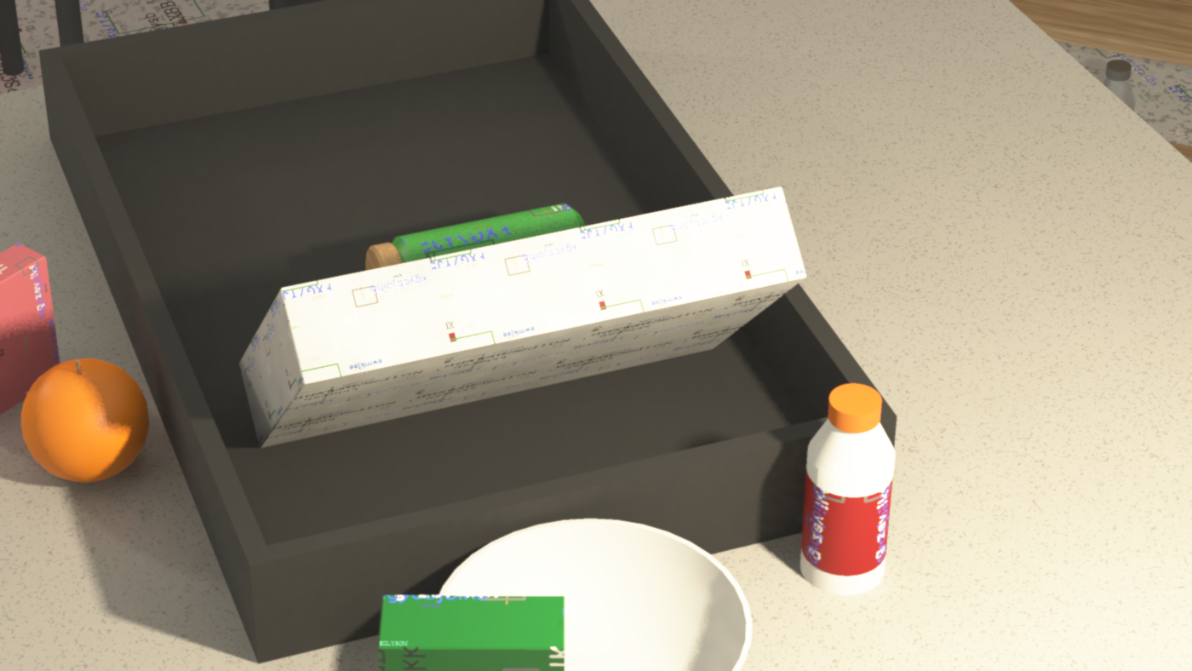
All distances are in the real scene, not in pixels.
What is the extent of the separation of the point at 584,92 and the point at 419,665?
823 millimetres

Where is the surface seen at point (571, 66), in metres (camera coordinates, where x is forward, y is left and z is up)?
(2.109, 0.018, 0.203)

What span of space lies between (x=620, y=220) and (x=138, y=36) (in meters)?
0.544

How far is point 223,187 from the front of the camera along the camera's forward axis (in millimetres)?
2002

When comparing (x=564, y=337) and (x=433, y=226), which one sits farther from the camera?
(x=433, y=226)

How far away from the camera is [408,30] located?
2100mm

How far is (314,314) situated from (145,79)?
1.710 ft

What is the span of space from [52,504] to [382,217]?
0.364 metres

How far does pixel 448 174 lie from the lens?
201.7 cm

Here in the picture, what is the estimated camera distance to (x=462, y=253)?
1.613 meters

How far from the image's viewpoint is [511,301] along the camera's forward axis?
5.293ft

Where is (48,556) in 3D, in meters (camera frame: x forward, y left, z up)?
(1.681, 0.330, -0.133)

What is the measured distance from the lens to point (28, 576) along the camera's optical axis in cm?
166.7

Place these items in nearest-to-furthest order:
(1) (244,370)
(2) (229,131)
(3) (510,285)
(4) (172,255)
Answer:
1. (3) (510,285)
2. (1) (244,370)
3. (4) (172,255)
4. (2) (229,131)

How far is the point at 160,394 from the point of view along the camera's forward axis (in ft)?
5.807

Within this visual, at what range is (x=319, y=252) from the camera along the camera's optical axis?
193.7 centimetres

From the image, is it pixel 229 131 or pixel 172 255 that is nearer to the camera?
pixel 172 255
